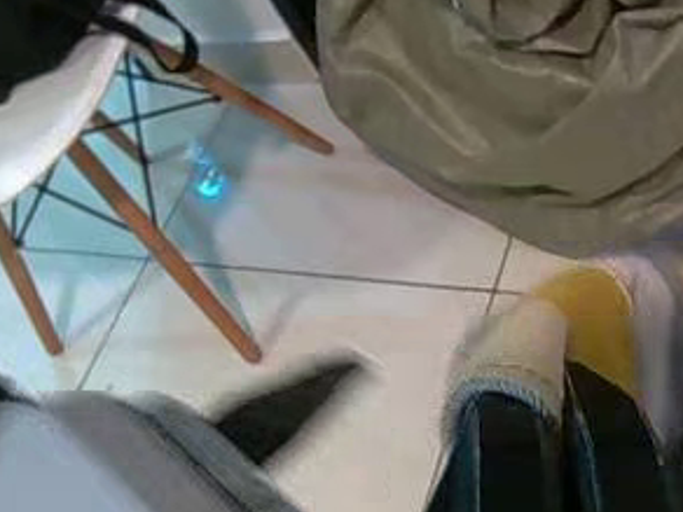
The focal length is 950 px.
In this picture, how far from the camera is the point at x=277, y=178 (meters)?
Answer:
Around 1.37 meters
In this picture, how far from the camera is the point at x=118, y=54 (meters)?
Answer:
Around 0.98 meters
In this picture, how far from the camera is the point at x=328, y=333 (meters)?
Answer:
Around 1.19 meters
